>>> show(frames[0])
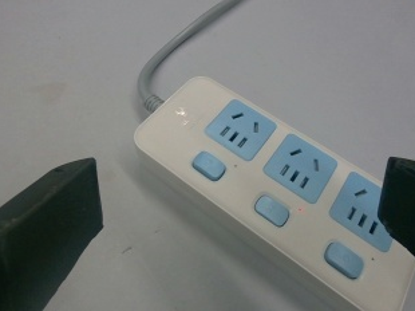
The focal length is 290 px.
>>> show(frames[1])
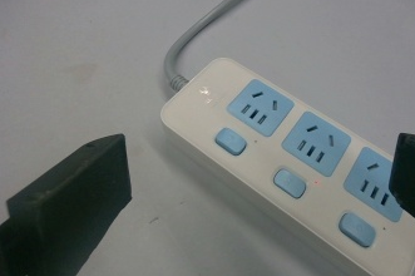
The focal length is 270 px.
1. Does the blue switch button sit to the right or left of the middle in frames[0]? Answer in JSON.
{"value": "right"}
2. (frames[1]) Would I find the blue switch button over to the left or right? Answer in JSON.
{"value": "right"}
